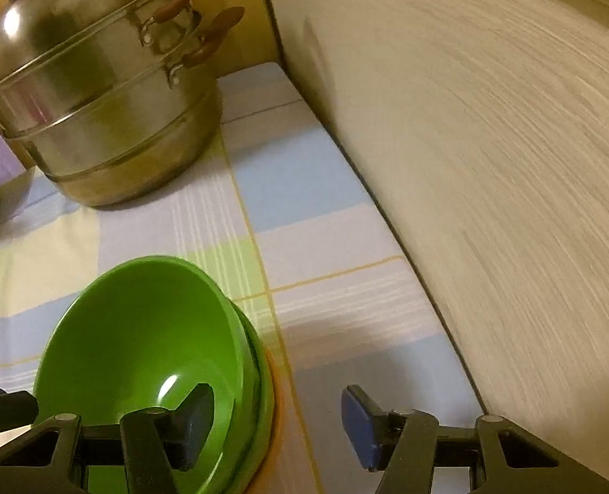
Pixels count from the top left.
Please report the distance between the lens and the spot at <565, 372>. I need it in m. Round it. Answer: That's 0.15 metres.
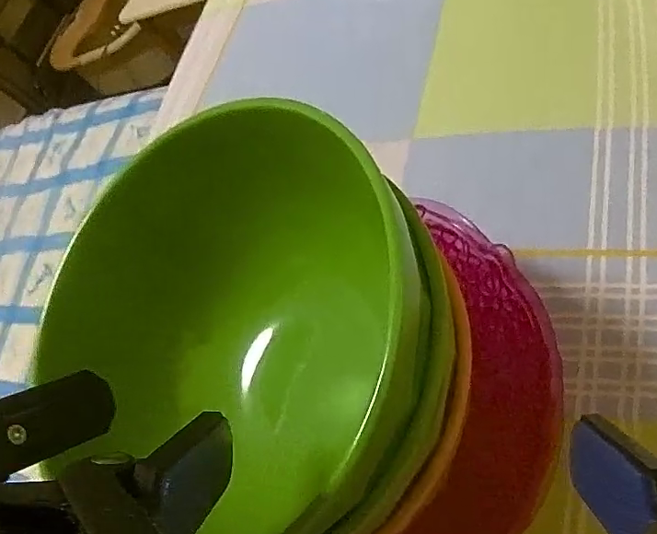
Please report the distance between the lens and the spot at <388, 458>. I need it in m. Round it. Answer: That's 0.17 metres.
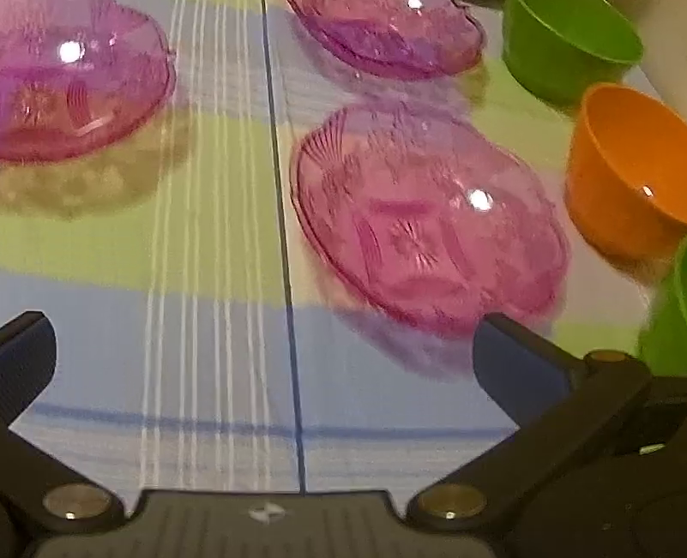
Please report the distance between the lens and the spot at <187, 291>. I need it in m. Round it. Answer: That's 0.34 metres.
